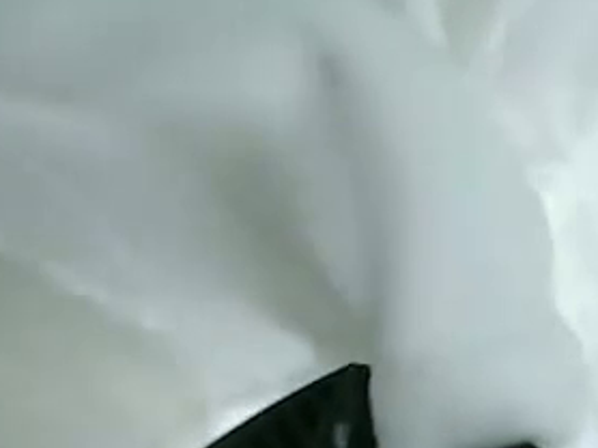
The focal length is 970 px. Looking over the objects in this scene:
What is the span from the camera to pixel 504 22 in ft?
0.478

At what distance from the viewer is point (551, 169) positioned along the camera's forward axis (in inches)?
6.09

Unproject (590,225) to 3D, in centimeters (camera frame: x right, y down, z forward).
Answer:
(4.9, 0.0, 15.9)

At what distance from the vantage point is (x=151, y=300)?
0.177 m

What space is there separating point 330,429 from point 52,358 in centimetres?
8.5

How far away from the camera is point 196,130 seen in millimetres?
158

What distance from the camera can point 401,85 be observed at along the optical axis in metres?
0.147

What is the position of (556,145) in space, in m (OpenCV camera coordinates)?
(0.041, -0.013, 0.153)

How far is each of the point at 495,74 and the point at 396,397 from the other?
54 mm

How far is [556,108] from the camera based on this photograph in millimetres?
150

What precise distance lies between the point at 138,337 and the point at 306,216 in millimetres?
44

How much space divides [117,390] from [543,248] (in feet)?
0.276

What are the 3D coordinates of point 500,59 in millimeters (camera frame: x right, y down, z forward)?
(31, -26, 148)

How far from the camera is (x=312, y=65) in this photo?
0.487 ft

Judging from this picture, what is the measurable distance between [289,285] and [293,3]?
4.7cm

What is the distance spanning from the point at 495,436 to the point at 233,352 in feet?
0.212

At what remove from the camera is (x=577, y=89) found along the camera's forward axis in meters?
0.148

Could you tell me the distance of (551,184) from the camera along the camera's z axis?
0.512 feet

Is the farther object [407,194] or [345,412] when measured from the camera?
[407,194]

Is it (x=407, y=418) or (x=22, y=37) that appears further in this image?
(x=22, y=37)
